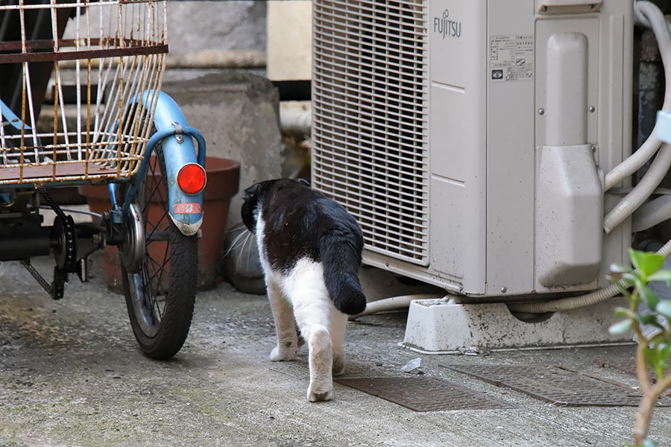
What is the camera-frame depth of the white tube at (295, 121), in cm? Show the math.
Edge pixels: (279, 121), (311, 121)
Physical size parallel to the image plane ≈ 24.3 cm
Size in pixels = 311 − 279 = 32 px
Focal length ≈ 1850 px
Depth = focal length × physical size / size in pixels = 1850 × 24.3 / 32 = 1404.8 cm
